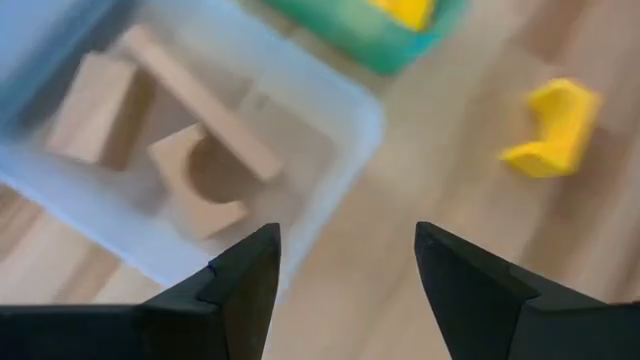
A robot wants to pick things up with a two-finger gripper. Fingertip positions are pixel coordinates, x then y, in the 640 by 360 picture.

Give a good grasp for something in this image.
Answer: [[497, 149], [560, 183]]

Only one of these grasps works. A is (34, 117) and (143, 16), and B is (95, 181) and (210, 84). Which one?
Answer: B

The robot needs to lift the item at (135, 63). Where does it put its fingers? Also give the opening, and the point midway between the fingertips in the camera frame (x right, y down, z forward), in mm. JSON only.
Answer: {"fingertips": [[147, 171], [230, 95]], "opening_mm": 69, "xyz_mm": [-82, -32, 200]}

